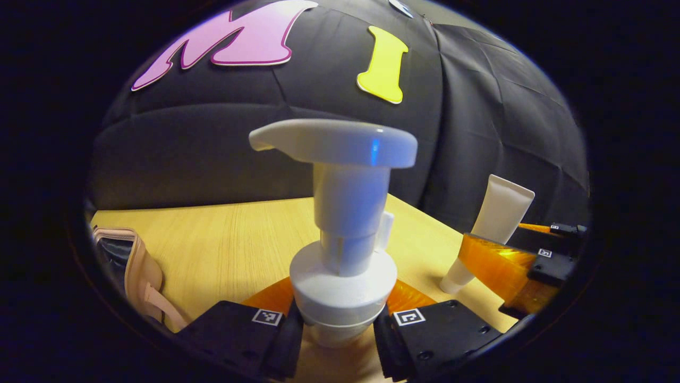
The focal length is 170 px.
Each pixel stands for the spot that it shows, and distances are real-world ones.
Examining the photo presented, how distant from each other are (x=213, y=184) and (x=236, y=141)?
11.9cm

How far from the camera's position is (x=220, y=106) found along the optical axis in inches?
8.05

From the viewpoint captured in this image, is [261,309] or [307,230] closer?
[261,309]

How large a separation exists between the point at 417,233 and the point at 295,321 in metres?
0.30

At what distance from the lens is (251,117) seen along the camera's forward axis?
0.25m

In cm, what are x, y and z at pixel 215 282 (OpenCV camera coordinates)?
(-15.8, 12.3, 14.0)

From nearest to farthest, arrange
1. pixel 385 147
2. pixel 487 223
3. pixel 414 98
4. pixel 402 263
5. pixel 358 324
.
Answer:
pixel 385 147
pixel 358 324
pixel 487 223
pixel 402 263
pixel 414 98

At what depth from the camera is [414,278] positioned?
19.8 centimetres

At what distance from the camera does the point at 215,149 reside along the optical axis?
0.25 metres

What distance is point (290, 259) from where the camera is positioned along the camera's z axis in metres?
0.22

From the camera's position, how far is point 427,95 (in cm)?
41.8

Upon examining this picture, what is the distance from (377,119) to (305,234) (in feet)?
1.10

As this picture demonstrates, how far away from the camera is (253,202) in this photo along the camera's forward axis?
35.8cm

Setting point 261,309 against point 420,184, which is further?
point 420,184

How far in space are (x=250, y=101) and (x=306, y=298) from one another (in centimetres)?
33.1

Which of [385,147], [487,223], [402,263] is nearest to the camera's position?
[385,147]

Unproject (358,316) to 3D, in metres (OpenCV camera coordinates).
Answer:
(0.007, 0.064, 0.061)

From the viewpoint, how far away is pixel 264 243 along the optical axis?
0.24m

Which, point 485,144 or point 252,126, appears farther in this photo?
point 485,144

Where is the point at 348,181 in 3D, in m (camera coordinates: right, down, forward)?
(0.001, -0.005, 0.050)

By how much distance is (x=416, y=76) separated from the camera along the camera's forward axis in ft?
1.19

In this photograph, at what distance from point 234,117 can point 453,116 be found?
0.67 meters

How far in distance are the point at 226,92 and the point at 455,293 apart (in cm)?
50.9
